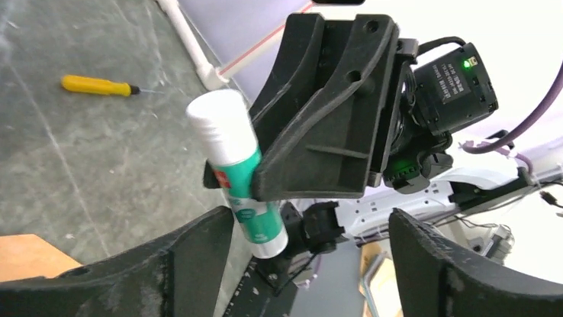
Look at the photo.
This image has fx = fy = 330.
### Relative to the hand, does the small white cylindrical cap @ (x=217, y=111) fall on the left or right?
left

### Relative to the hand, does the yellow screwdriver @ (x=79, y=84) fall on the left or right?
left

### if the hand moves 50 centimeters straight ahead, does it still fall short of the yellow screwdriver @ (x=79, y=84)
no

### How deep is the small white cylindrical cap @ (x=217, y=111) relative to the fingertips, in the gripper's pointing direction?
~0.2 inches

